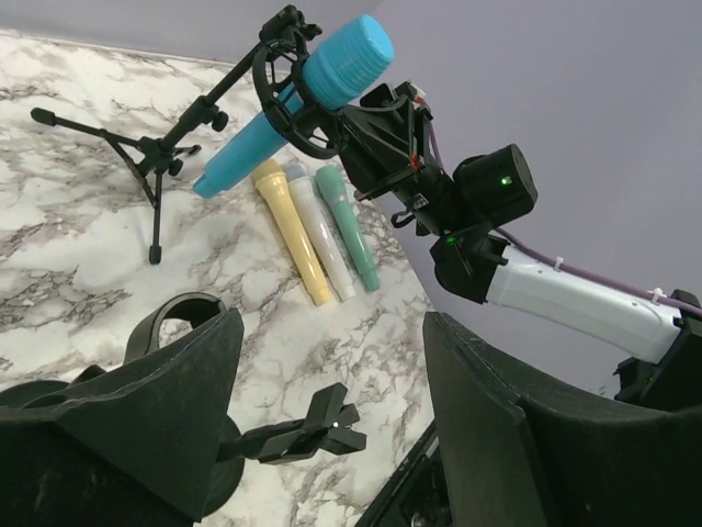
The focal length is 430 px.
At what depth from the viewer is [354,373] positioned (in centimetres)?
65.3

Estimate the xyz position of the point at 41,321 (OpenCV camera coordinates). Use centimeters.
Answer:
(-28.9, 4.8, 39.3)

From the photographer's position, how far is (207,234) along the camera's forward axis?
0.56 m

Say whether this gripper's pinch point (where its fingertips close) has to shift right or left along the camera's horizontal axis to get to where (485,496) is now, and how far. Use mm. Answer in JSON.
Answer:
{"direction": "right", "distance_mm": 33}

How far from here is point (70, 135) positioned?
485 millimetres

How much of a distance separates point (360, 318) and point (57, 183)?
1.483ft

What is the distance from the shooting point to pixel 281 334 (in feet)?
1.92

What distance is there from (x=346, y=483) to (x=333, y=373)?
0.14 meters

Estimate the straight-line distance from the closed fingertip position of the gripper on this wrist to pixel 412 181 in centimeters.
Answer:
28.6

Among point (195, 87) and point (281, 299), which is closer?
point (281, 299)

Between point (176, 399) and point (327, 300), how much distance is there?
55.7 centimetres

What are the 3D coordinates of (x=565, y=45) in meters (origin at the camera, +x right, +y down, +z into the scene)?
(0.342, -0.361, 0.688)

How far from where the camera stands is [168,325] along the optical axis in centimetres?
47.8

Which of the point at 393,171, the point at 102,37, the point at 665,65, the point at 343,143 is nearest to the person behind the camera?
the point at 343,143

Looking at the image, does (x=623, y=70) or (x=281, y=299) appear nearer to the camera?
(x=281, y=299)

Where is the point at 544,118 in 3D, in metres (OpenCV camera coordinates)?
(0.327, -0.258, 0.731)

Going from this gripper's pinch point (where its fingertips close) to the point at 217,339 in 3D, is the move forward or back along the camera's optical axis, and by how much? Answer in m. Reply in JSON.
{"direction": "back", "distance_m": 0.029}

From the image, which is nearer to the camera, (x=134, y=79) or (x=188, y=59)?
(x=134, y=79)

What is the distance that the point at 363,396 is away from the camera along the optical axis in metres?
0.65

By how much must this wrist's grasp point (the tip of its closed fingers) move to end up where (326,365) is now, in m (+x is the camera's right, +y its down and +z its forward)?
(-0.033, 0.120, 0.471)

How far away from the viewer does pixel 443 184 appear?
424mm

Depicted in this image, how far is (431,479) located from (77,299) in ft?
1.79

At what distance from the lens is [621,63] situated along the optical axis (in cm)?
65.6

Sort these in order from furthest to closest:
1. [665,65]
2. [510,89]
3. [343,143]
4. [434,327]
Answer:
[510,89] > [665,65] > [343,143] > [434,327]

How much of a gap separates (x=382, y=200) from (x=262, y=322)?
1.470 feet

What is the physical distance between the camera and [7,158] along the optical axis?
428mm

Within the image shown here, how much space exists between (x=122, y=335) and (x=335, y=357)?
0.975 ft
